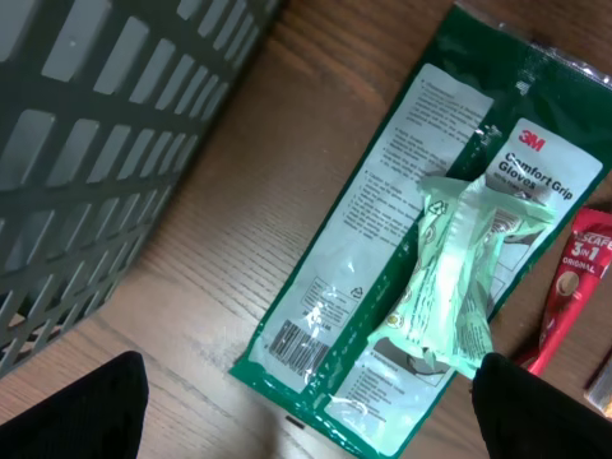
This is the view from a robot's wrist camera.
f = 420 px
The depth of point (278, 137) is 29.4cm.
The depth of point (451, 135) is 26.2cm.
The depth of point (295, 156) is 29.4cm.
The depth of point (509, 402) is 7.9cm.
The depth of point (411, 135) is 26.8cm.
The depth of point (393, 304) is 28.0cm.
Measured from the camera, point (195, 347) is 32.2cm away.
